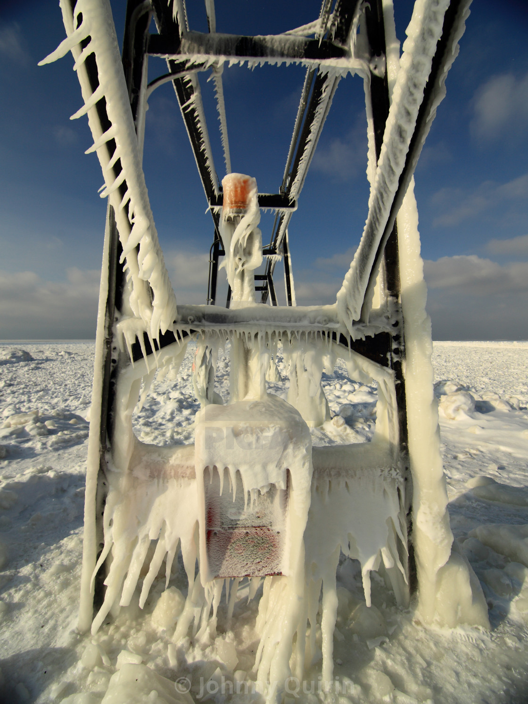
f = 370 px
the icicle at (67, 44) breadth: 3 cm.
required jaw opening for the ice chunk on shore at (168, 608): 12 cm.
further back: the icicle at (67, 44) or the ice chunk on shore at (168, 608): The ice chunk on shore.
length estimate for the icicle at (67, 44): 14 cm.
